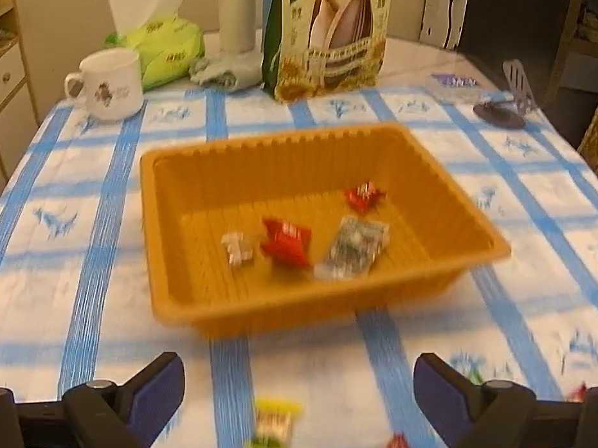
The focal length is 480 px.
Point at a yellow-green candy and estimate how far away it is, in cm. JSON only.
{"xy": [272, 427], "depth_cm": 29.8}
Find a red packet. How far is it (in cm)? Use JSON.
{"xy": [285, 243], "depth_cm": 40.1}
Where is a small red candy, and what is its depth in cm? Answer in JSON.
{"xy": [364, 198], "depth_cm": 48.0}
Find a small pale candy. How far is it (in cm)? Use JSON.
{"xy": [237, 249], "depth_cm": 42.1}
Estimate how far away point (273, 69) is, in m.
0.646
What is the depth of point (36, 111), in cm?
136.0
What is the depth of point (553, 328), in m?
0.382
